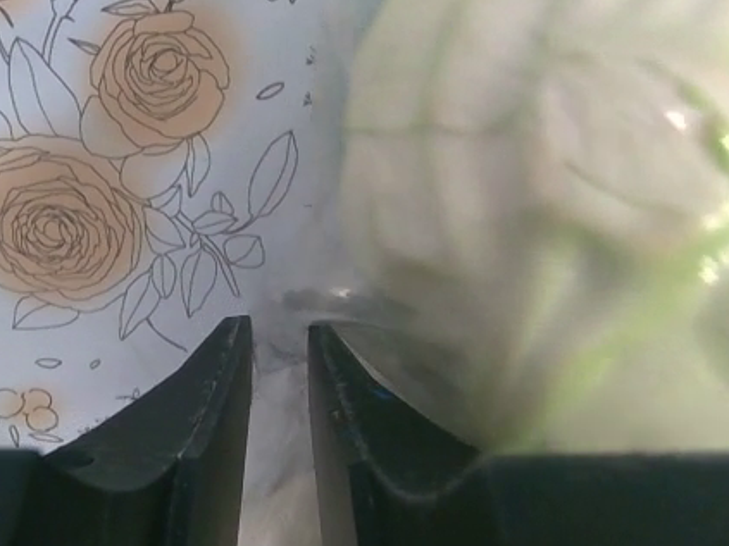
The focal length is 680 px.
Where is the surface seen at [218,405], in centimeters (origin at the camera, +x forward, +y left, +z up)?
(9.3, 2.1, -1.9)

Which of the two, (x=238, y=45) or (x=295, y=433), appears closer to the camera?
(x=238, y=45)

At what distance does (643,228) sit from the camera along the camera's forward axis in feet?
0.51

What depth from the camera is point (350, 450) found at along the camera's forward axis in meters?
0.08

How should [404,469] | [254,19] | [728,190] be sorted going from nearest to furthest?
[404,469] < [254,19] < [728,190]

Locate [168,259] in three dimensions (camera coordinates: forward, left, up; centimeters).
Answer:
(14.9, 4.4, 0.3)

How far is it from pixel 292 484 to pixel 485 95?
11.2cm

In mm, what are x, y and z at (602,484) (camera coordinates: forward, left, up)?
(34, -11, -10)

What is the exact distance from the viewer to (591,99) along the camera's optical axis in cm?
14.3

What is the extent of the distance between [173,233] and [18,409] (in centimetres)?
6.4

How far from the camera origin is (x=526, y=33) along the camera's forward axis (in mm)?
136

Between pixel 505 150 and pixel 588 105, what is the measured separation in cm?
1.8

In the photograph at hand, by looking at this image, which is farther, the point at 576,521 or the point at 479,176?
the point at 479,176

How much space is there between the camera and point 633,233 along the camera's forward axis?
0.505 feet

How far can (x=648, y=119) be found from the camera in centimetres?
14.5

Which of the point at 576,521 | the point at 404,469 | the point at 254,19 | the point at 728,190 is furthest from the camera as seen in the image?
the point at 728,190

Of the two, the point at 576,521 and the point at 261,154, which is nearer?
the point at 576,521

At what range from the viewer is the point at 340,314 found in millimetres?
163

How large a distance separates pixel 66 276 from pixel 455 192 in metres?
0.09

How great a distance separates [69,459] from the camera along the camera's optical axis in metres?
0.07

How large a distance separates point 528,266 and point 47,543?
5.25 inches

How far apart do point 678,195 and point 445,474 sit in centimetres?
10.5

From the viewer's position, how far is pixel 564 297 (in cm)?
15.7
